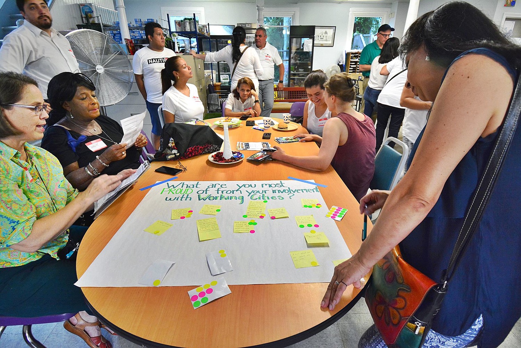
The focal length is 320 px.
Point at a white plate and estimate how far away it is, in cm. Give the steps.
Pixel: (220, 162)
Endpoints: (208, 158), (244, 158)
Apparent size = 244 − 208 = 36 px
Actual size ≈ 20.7 cm
Distance = focal length × actual size / apparent size = 320 × 20.7 / 36 = 184.0 cm
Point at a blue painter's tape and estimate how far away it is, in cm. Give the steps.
Pixel: (307, 182)
Endpoints: (287, 177), (327, 187)
Apparent size = √((327 − 287)² + (187 − 177)²) = 41 px
Actual size ≈ 19.4 cm
Distance = focal length × actual size / apparent size = 320 × 19.4 / 41 = 151.4 cm
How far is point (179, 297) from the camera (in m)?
0.962
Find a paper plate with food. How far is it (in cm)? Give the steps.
Pixel: (223, 160)
Endpoints: (208, 158), (244, 157)
Apparent size = √((244 − 208)² + (158 − 157)²) = 36 px
Actual size ≈ 20.9 cm
Distance = focal length × actual size / apparent size = 320 × 20.9 / 36 = 185.8 cm
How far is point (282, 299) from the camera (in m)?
0.956
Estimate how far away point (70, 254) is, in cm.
128.2
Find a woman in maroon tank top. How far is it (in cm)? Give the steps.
Pixel: (342, 140)
Endpoints: (340, 73), (357, 200)
Apparent size = √((357 − 340)² + (200 − 73)²) = 128 px
Actual size ≈ 71.3 cm
Distance = focal length × actual size / apparent size = 320 × 71.3 / 128 = 178.2 cm
